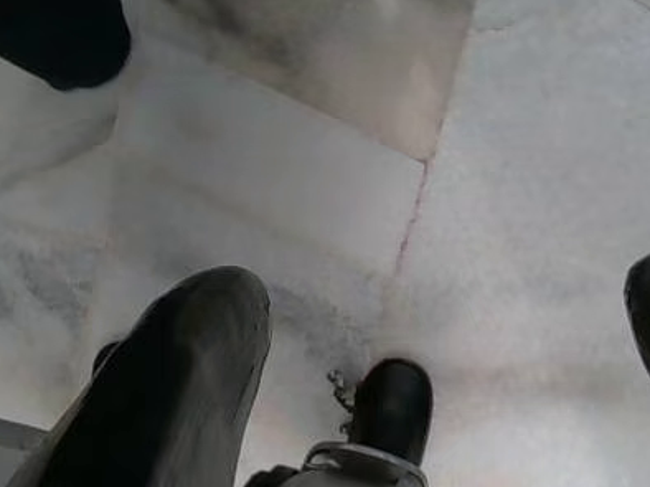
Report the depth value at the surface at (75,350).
around 643 millimetres
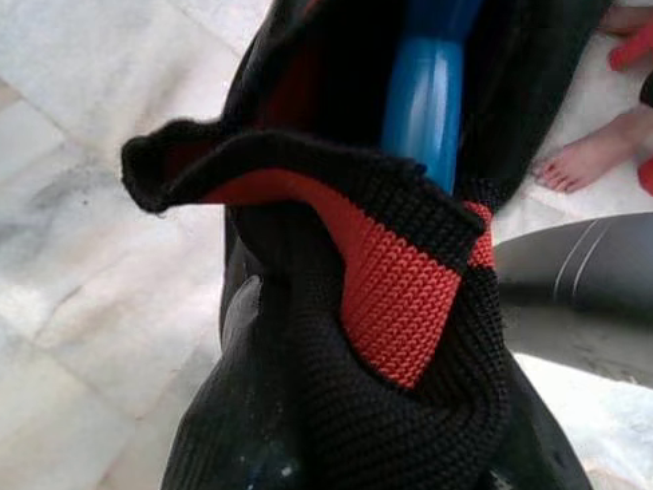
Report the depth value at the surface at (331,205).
around 60 millimetres
